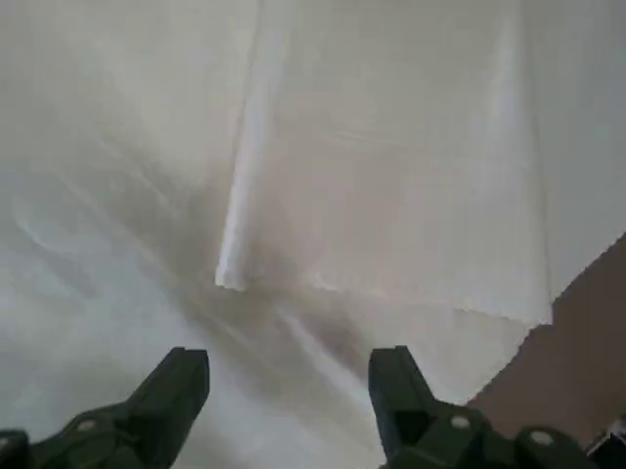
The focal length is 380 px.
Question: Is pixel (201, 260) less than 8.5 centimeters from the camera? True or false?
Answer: False.

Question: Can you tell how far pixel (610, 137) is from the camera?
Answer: Roughly 22.4 centimeters.

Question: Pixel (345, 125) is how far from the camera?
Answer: Roughly 18.6 centimeters from the viewpoint.

